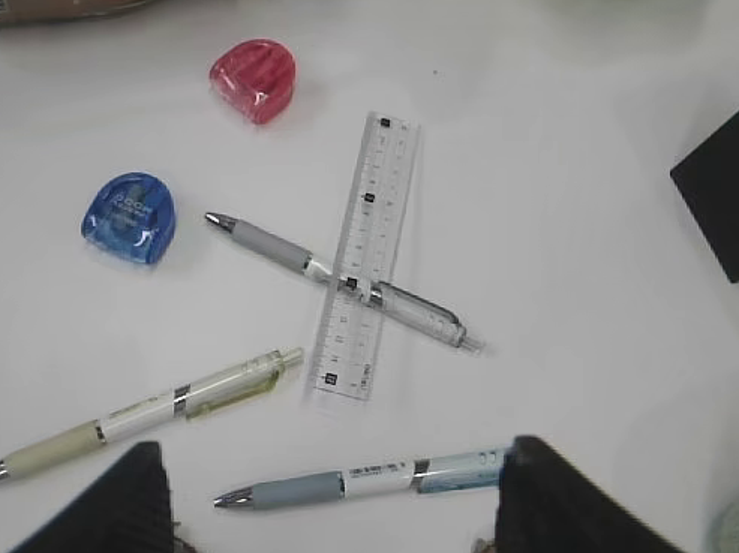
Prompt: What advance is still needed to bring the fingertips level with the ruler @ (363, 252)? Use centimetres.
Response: 24.0 centimetres.

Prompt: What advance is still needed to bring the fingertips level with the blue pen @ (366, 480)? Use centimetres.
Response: 16.3 centimetres.

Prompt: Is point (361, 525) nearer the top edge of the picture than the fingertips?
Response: No.

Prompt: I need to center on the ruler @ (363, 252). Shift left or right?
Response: Right.

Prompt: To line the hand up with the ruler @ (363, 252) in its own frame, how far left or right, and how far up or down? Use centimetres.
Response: Right by 1.9 centimetres / down by 5.2 centimetres.

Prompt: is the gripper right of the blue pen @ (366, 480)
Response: No.

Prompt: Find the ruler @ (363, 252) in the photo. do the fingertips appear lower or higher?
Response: Lower.

